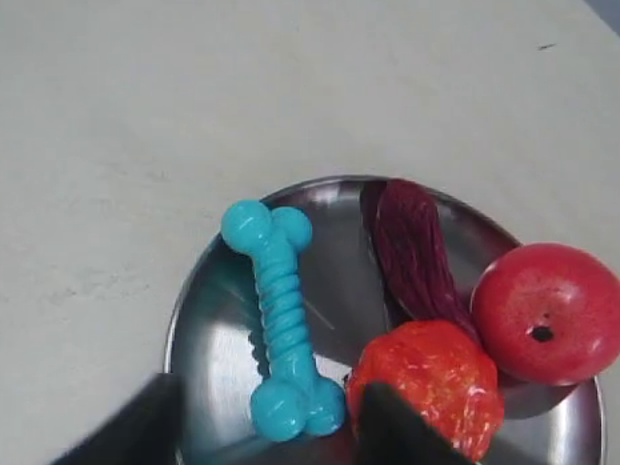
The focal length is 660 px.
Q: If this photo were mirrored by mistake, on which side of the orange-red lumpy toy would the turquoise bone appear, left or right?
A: Right
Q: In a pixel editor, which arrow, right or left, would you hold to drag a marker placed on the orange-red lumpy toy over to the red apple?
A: Right
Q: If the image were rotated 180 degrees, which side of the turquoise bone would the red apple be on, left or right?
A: Left
